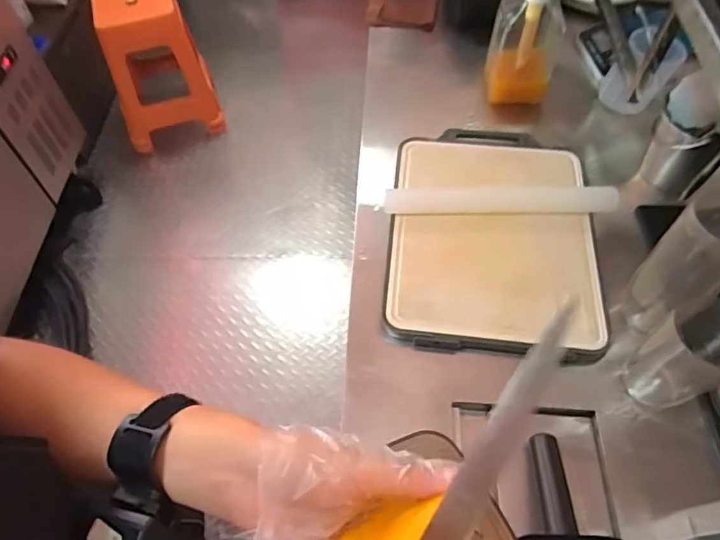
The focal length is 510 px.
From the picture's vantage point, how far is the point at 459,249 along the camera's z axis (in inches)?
30.21

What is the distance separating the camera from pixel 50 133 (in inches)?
63.06

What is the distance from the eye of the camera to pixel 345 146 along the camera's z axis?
196.2 centimetres

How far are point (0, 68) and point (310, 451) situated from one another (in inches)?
62.20

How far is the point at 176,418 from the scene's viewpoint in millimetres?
316

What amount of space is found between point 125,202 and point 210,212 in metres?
0.338

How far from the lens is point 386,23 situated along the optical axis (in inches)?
44.06

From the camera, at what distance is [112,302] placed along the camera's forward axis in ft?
5.326

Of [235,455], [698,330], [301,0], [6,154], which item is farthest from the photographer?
[301,0]

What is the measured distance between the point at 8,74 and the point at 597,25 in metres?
1.514

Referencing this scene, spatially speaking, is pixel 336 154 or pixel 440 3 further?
pixel 336 154

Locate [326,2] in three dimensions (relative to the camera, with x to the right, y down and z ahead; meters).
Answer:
(-0.169, -1.342, 2.544)

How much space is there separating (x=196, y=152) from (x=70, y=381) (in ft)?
5.824

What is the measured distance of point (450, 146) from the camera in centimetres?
89.1

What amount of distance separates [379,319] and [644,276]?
0.349 m

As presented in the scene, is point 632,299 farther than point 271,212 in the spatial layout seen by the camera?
No

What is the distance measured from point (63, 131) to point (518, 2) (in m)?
1.523

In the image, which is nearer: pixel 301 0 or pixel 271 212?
pixel 271 212

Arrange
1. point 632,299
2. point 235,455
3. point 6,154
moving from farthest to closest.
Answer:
point 6,154 > point 632,299 > point 235,455

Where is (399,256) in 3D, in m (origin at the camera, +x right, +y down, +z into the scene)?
(0.057, -0.020, 0.763)

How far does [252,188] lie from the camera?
1913mm

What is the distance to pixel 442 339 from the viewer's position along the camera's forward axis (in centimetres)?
69.1

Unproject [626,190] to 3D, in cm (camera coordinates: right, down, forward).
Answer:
(46.7, -13.9, 92.0)
